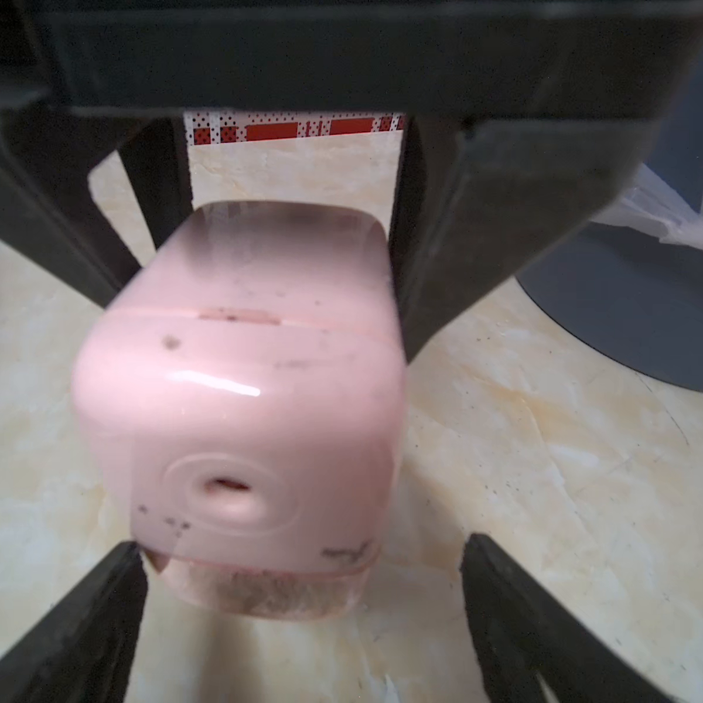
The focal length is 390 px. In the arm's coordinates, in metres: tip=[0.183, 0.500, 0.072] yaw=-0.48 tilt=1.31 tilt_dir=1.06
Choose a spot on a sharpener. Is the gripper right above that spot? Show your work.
Sharpener: pixel (244, 396)
Where the gripper would land: (302, 570)
Offset right in the image ≈ -0.014 m
Offset up in the image ≈ -0.002 m
Image right, in the arm's axes = (cos(yaw), sin(yaw)) = (cos(-0.48), sin(-0.48)) = (0.887, -0.462)
Image up, in the arm's axes = (-sin(yaw), cos(yaw)) = (0.462, 0.887)
Move = offset right · image right + offset up · image up = -0.014 · (0.887, -0.462) + (-0.002) · (0.462, 0.887) = (-0.013, 0.005) m
Target = tip + move = (0.183, 0.500) + (-0.013, 0.005) = (0.170, 0.505) m
Distance to move = √((-0.013)² + 0.005²) = 0.014 m
Lined up (within 0.02 m)? 0.014 < 0.02, so yes
